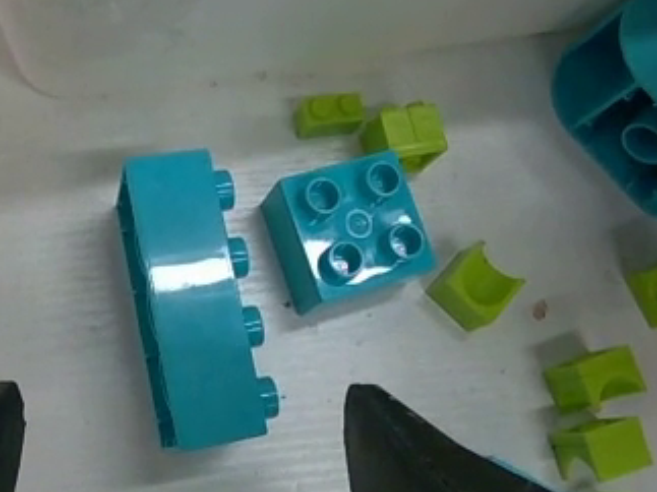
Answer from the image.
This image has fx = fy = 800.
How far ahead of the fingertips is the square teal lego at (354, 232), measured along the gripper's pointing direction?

roughly 0.053 m

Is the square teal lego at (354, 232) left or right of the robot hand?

right

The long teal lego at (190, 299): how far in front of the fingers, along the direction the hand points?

roughly 0.026 m

